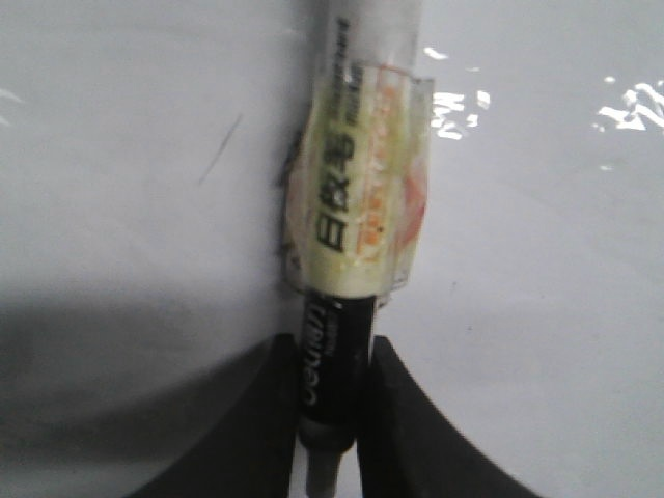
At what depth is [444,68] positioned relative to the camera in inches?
4.33

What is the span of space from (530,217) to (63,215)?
0.106 m

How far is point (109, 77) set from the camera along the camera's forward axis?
102 mm

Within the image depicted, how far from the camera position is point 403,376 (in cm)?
9.5

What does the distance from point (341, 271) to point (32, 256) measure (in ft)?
0.226

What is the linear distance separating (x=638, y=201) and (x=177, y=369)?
12.0 centimetres

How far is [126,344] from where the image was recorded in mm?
120

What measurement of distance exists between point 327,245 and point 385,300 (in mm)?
19

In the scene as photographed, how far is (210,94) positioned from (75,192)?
0.035m

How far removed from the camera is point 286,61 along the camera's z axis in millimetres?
106

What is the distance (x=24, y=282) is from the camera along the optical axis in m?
0.113

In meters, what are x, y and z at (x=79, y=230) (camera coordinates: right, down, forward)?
(-0.054, 0.001, 0.111)

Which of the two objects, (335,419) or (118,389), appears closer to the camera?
(335,419)

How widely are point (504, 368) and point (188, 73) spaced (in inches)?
4.22

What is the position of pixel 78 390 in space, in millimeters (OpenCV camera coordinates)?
(-60, 38, 122)

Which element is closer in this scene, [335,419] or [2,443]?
[335,419]

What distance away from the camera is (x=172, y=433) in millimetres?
130

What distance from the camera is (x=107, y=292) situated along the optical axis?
116mm

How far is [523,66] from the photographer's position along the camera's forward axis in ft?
0.369

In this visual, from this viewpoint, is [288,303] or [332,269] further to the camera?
[288,303]

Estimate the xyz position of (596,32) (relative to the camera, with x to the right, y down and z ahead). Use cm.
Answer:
(5.7, -4.2, 11.2)
